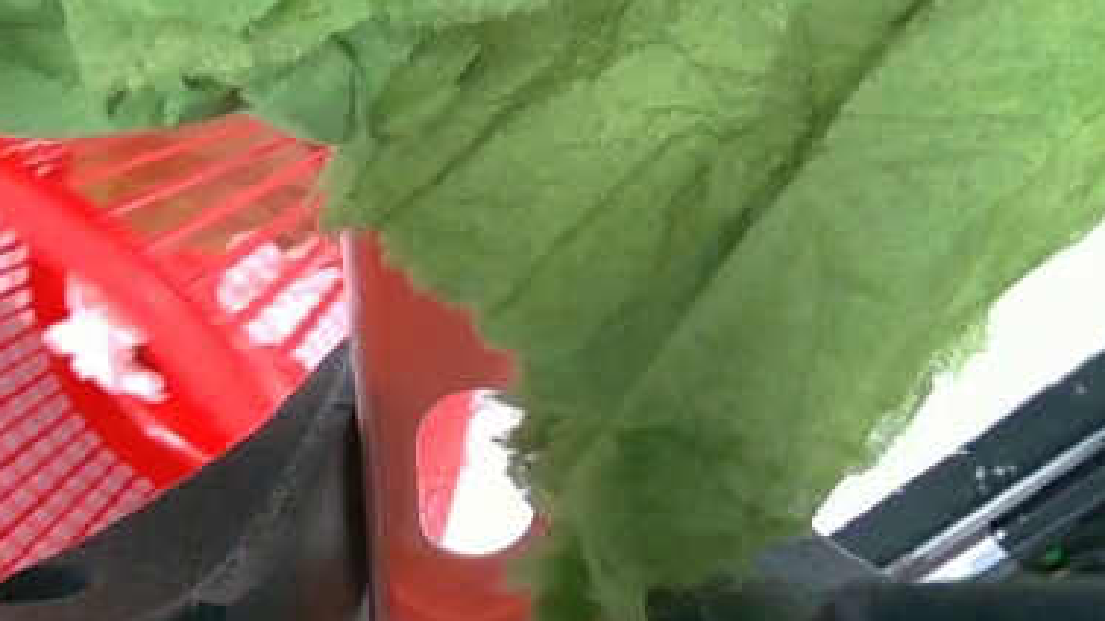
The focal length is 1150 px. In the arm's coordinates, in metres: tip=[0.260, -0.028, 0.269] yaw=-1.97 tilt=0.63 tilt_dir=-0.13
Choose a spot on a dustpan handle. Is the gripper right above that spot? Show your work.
Dustpan handle: pixel (449, 610)
Going straight down, the gripper lands at: (666, 80)
Error right in the picture: about 0.003 m
Error up in the picture: about -0.015 m
Picture right, in the arm's axes = (cos(yaw), sin(yaw)) = (cos(-1.97), sin(-1.97)) = (-0.389, -0.921)
Picture up, in the arm's axes = (-sin(yaw), cos(yaw)) = (0.921, -0.389)
Move = error right * picture right + error up * picture up = 0.003 * (-0.389, -0.921) + (-0.015) * (0.921, -0.389) = (-0.015, 0.003) m
Goal = tip + move = (0.260, -0.028) + (-0.015, 0.003) = (0.245, -0.025) m
Length of the move = sqrt((-0.015)^2 + 0.003^2) = 0.015 m
Lined up (within 0.02 m)? 0.015 < 0.02, so yes
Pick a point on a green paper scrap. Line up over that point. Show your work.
Green paper scrap: pixel (722, 98)
Going straight down, the gripper lands at: (666, 80)
Error right in the picture: about 0.031 m
Error up in the picture: about 0.043 m
Picture right, in the arm's axes = (cos(yaw), sin(yaw)) = (cos(-1.97), sin(-1.97)) = (-0.389, -0.921)
Picture up, in the arm's axes = (-sin(yaw), cos(yaw)) = (0.921, -0.389)
Move = error right * picture right + error up * picture up = 0.031 * (-0.389, -0.921) + 0.043 * (0.921, -0.389) = (0.028, -0.045) m
Goal = tip + move = (0.260, -0.028) + (0.028, -0.045) = (0.288, -0.073) m
Length of the move = sqrt(0.028^2 + (-0.045)^2) = 0.053 m
Lined up already (within 0.02 m)? 0.053 >= 0.02, so no
